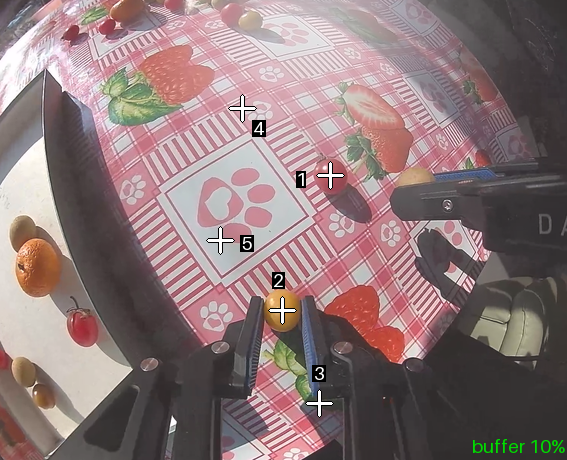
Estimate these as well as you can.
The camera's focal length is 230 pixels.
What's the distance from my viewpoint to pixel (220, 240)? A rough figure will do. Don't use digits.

Thirteen centimetres.

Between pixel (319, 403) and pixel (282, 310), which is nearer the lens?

Pixel (282, 310).

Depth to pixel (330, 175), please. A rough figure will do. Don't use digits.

Thirteen centimetres.

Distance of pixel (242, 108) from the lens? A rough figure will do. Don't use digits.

Fourteen centimetres.

